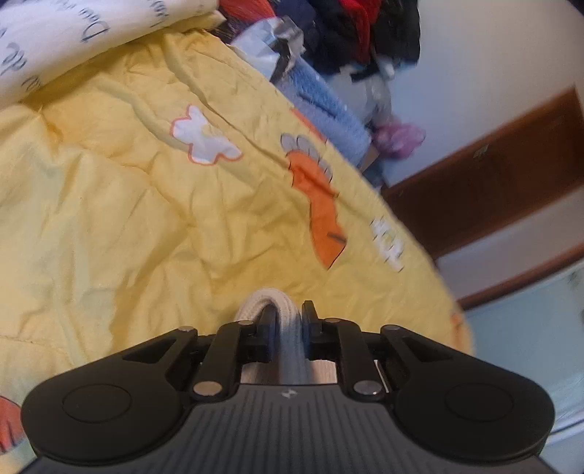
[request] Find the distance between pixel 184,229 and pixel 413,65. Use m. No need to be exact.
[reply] 2.05m
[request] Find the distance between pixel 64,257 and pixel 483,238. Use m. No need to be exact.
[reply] 2.84m
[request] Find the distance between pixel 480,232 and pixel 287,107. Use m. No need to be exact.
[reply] 2.53m
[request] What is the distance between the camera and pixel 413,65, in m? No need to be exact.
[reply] 1.49m
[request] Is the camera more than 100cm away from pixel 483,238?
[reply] yes
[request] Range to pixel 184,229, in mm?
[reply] 171mm
